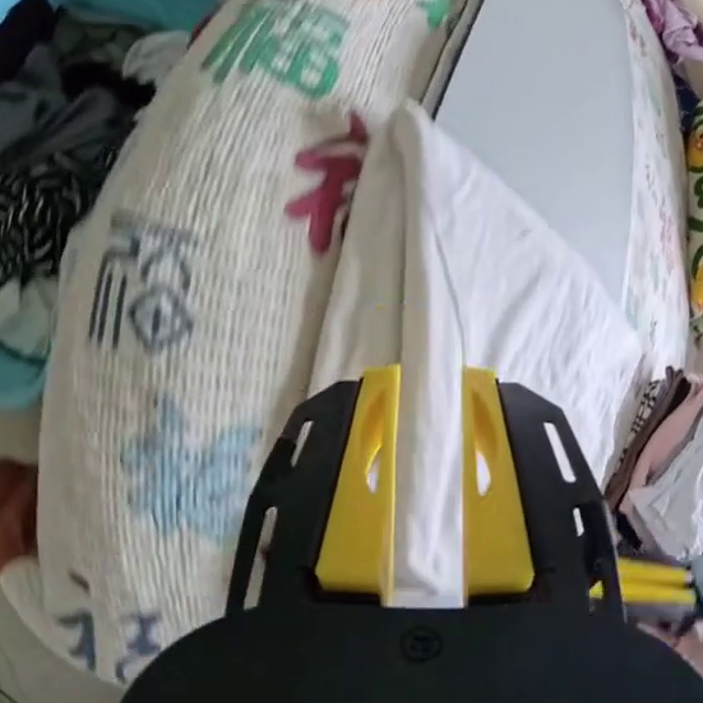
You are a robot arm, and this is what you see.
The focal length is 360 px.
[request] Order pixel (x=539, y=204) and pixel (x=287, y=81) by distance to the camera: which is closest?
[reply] Pixel (x=287, y=81)
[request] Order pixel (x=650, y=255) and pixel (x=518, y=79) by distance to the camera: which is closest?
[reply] Pixel (x=518, y=79)
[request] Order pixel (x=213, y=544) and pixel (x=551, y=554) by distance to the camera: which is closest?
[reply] Pixel (x=551, y=554)
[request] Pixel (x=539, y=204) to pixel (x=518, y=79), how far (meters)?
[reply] About 0.156 m
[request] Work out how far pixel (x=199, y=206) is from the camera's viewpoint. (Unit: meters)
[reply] About 0.199 m
